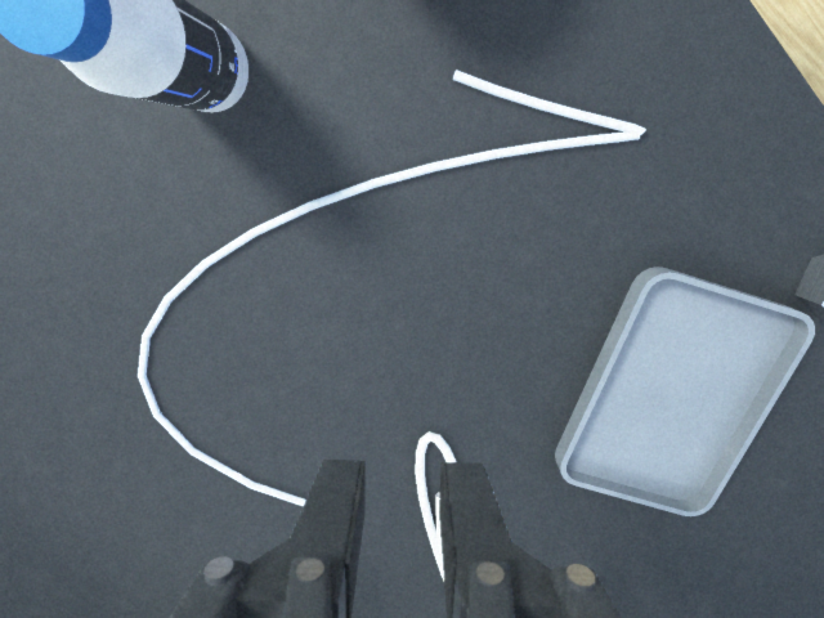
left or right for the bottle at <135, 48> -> left
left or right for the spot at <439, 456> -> right
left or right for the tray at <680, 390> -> right
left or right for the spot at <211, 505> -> left
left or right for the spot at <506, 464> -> right
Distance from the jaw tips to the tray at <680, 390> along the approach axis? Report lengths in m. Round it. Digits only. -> 0.17
